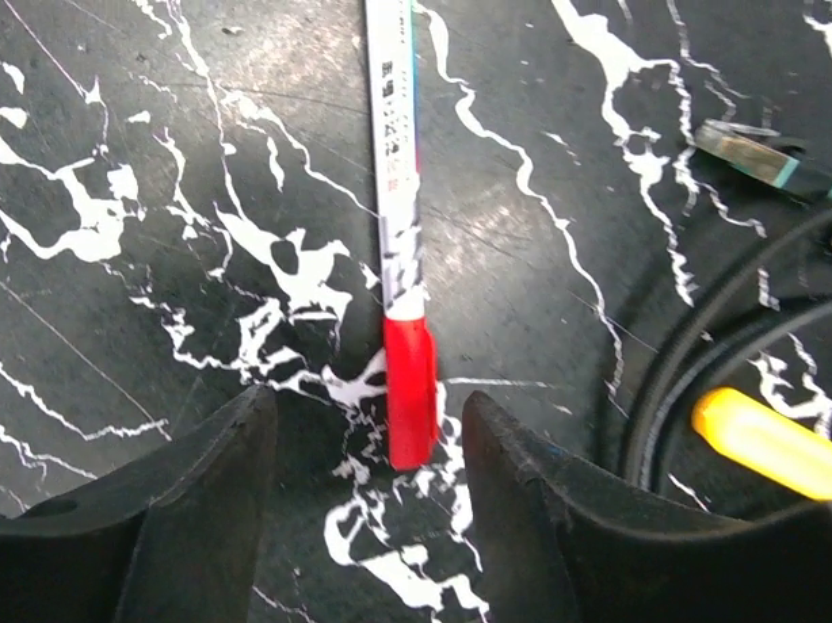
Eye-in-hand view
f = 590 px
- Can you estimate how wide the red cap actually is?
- The red cap: about 1.3 centimetres.
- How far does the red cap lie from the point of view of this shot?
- Close to 15.5 centimetres.
